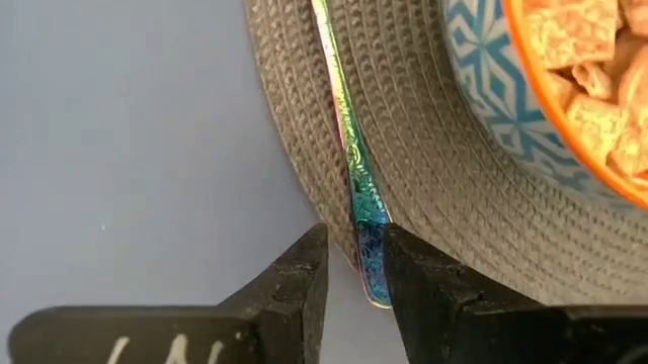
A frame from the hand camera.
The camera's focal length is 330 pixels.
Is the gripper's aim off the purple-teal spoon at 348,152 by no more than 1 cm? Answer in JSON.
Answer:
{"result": false}
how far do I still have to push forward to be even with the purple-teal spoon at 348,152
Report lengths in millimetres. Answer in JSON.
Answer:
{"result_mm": 8}
